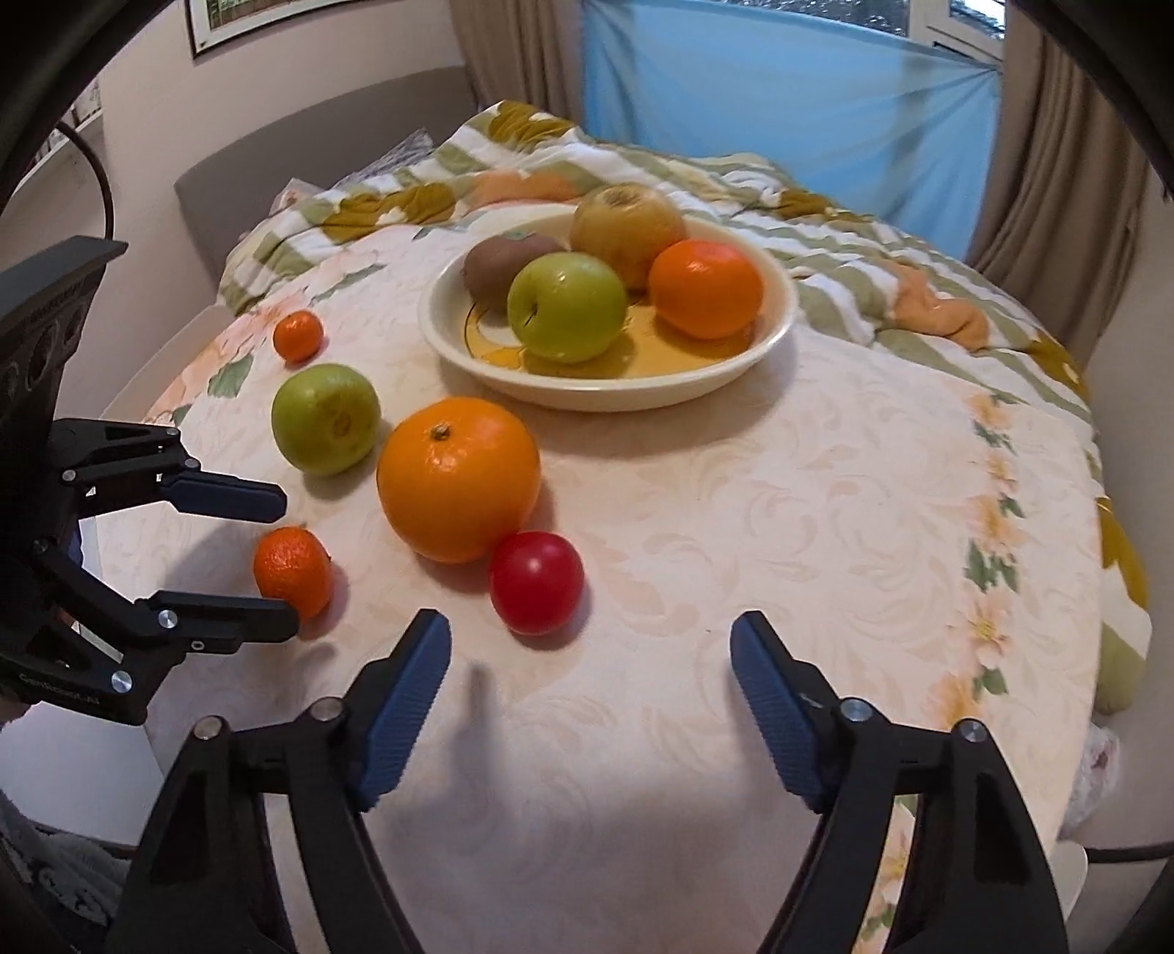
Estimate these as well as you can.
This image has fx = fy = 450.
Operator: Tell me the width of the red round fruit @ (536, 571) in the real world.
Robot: 2.9 cm
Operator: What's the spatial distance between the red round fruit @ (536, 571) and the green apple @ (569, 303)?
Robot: 11.2 cm
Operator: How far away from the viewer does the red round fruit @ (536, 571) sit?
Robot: 13.3 cm
